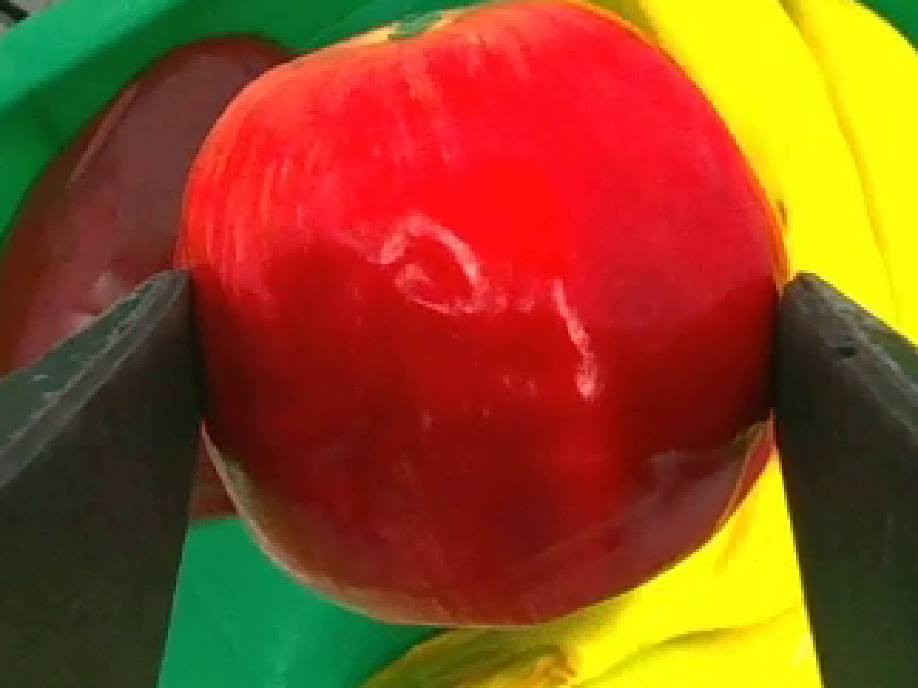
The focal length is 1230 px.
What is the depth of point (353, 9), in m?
0.28
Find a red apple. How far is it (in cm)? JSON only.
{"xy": [478, 254], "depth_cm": 12.3}
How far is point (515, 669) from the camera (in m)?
0.21
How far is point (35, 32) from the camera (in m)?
0.21
